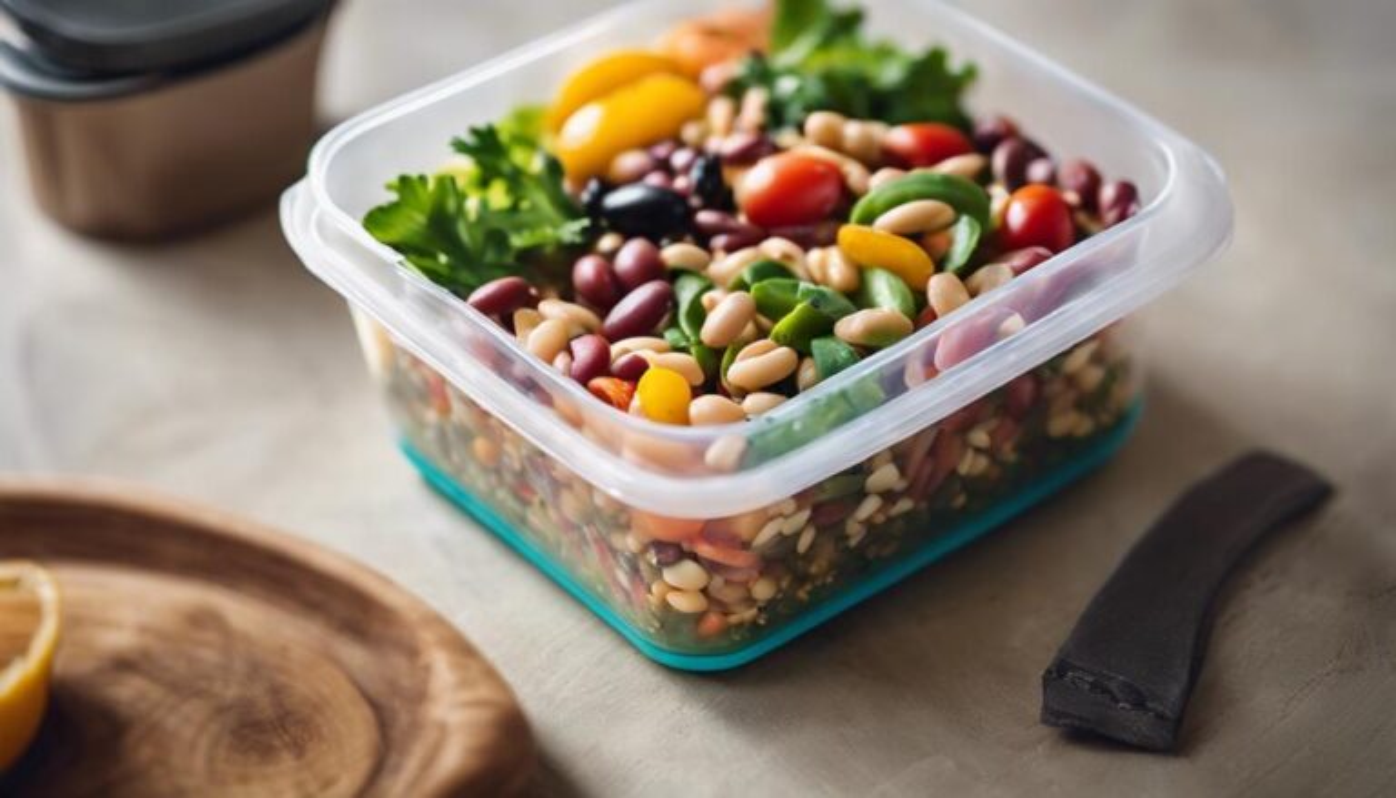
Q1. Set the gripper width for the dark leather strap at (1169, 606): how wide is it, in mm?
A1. 25 mm

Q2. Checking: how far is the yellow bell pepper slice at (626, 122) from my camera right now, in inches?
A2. 29.6 in

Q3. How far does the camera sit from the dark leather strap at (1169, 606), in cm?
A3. 68.9 cm

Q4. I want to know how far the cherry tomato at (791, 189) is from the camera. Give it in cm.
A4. 71.3 cm

